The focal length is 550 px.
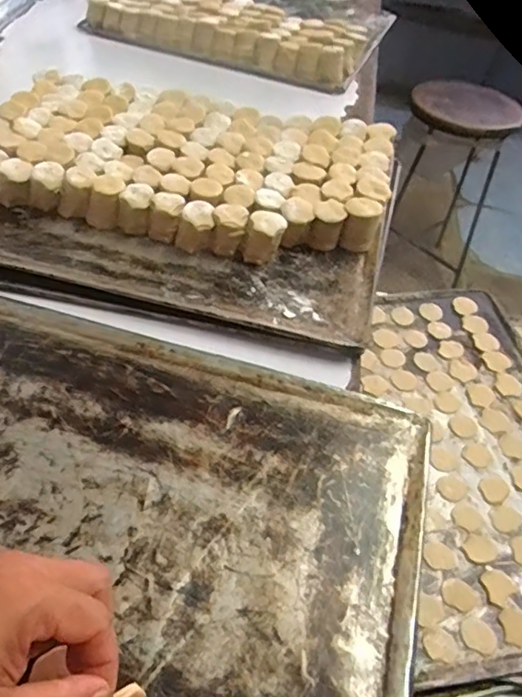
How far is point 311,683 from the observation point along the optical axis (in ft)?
0.99

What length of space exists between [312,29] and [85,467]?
2.615ft

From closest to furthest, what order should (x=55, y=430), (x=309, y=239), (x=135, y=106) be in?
(x=55, y=430), (x=309, y=239), (x=135, y=106)

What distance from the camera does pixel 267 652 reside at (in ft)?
1.02

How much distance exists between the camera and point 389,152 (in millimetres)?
631

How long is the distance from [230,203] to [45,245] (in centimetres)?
18.3

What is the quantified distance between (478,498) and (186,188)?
43.8 cm

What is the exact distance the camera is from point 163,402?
42.5 cm

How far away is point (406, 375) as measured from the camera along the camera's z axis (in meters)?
0.69

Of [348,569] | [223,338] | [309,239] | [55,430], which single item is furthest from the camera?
[309,239]

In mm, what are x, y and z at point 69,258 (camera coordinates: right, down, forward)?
(-182, -85, 510)

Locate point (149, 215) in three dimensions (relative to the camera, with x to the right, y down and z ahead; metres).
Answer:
(-0.110, -0.128, 0.531)

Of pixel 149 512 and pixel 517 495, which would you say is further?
pixel 517 495

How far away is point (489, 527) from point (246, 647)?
35.1 centimetres

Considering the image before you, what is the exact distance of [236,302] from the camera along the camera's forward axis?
1.616 feet

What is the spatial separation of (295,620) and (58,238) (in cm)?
40.5

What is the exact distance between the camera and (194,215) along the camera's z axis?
51.6cm

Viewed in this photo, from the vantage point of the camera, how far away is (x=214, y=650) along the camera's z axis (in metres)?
0.31

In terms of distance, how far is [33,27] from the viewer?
2.965ft

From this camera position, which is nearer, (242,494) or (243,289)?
(242,494)

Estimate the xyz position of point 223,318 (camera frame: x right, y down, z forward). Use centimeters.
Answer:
(-3.3, -2.6, 47.6)

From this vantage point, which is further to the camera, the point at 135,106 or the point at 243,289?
the point at 135,106

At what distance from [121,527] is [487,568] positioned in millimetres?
372
